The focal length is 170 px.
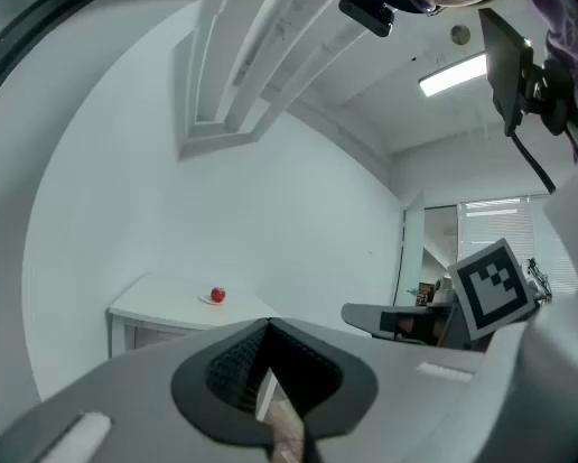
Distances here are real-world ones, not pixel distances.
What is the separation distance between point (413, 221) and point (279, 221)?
7.270 feet

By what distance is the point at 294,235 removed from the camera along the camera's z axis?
145.8 cm

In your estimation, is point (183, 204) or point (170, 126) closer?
point (170, 126)

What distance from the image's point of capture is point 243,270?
1198mm

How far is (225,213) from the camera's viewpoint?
116.6cm

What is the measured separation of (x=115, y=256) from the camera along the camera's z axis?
42.6 centimetres

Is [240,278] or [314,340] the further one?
[240,278]

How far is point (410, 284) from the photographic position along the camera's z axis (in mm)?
2156

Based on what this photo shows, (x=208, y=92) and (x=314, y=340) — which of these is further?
(x=208, y=92)

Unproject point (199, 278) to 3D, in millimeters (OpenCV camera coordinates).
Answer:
(-604, 320, 1029)

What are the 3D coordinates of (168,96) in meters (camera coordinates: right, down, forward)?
(-0.451, -0.533, 0.463)

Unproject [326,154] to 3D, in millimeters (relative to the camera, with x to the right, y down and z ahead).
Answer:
(421, -854, 1780)

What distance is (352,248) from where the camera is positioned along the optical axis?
1.864 meters

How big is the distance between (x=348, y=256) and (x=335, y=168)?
0.983m

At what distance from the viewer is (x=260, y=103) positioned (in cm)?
139.5

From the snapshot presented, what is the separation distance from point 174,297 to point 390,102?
348.0 cm

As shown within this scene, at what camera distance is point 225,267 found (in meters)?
1.131

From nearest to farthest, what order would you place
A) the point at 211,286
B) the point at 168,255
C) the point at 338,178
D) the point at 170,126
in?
1. the point at 170,126
2. the point at 168,255
3. the point at 211,286
4. the point at 338,178

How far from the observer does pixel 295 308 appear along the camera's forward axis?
1.403 metres

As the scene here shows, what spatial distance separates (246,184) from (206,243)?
54.8 centimetres

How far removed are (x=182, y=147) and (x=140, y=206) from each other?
647mm

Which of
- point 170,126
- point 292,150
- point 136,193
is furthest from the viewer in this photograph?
point 292,150

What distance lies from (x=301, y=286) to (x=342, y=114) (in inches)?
98.78
